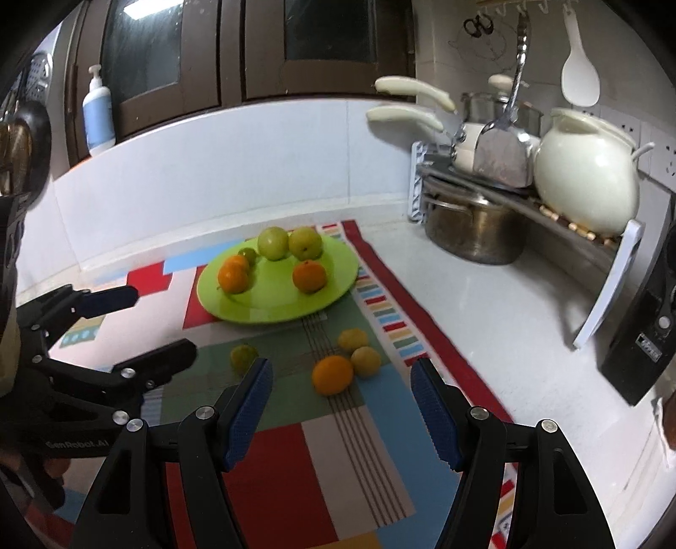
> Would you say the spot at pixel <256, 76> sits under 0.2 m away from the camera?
No.
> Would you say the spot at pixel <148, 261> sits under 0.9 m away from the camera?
Yes.
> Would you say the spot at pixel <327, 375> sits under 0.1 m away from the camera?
No.
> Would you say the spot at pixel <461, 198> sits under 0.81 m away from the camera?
Yes.
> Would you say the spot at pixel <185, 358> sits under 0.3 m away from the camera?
Yes.
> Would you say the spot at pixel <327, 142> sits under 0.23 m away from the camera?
No.
